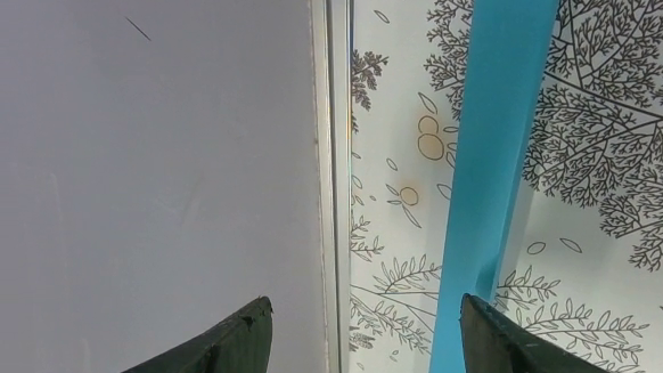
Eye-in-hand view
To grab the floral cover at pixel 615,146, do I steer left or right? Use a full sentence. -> From the hand's current position, the floral cover at pixel 615,146 is to the right.
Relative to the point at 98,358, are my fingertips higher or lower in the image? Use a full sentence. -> In the image, the fingertips appear higher than the point at 98,358.
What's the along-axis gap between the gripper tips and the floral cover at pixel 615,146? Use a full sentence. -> Looking down the gripper's axis, the fingertips are behind the floral cover at pixel 615,146 by 2.3cm.
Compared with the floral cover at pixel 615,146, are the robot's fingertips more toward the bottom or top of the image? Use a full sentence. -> The robot's fingertips are nearer the bottom of the image than the floral cover at pixel 615,146.
